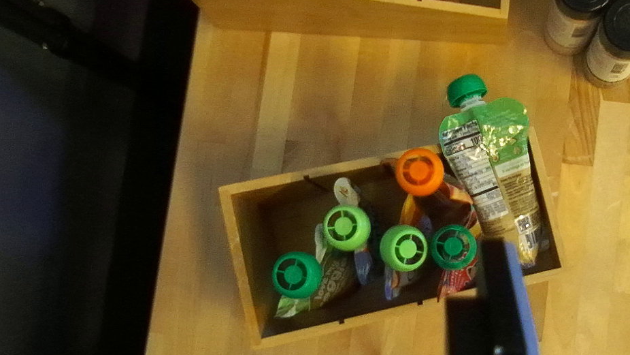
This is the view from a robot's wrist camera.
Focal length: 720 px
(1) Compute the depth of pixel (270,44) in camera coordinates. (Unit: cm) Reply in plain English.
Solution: The camera is separated from pixel (270,44) by 69 cm.
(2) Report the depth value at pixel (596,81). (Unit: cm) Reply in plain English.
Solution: Measured from the camera, pixel (596,81) is 62 cm away.
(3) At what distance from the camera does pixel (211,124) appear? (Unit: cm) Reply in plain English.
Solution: Pixel (211,124) lies at roughly 69 cm from the camera.
